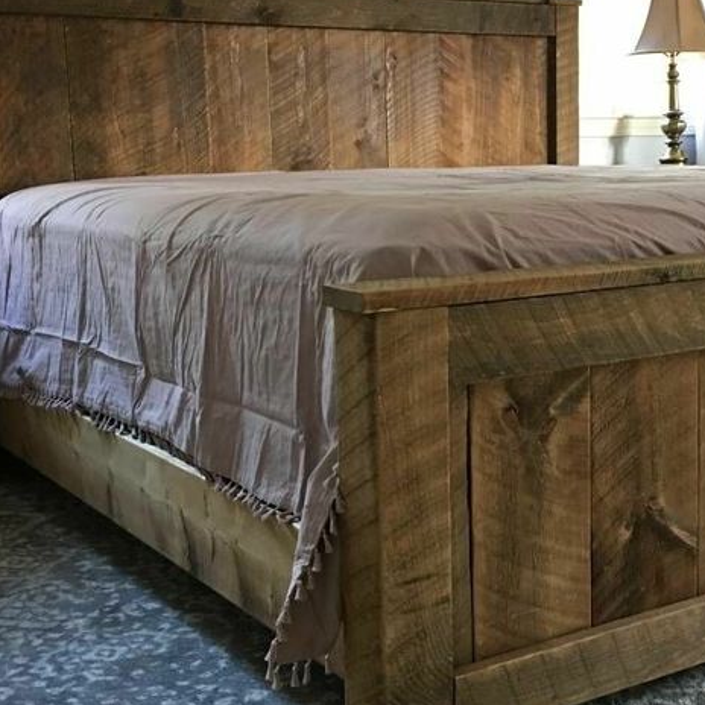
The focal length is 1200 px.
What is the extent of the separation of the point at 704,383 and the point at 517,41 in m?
2.35

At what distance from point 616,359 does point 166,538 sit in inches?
33.3

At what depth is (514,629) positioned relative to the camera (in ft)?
4.72

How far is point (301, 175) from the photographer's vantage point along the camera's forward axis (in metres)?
2.72

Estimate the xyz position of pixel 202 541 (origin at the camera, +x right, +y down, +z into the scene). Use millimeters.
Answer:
(-221, 280, 1805)

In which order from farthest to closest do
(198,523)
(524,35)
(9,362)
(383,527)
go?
(524,35)
(9,362)
(198,523)
(383,527)

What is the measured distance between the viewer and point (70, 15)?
3035 millimetres

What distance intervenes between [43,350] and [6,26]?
1.00 meters

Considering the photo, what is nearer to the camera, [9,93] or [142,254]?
[142,254]

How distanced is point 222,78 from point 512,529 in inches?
82.9

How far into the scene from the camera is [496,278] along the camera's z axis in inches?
53.1

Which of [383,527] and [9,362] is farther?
[9,362]

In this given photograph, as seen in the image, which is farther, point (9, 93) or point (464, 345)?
point (9, 93)

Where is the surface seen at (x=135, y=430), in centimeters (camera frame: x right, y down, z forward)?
(-35, 13, 196)

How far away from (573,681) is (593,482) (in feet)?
0.81

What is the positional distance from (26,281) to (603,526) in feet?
4.78

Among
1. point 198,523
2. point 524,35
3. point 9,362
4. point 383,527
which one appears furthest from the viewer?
point 524,35

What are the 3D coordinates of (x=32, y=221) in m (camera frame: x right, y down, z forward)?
(-0.66, -0.27, 2.54)

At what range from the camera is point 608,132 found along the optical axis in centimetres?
410

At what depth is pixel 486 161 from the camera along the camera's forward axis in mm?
3651

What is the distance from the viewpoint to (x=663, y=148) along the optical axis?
4.21m

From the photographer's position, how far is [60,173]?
3062mm

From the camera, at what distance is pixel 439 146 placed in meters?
3.58
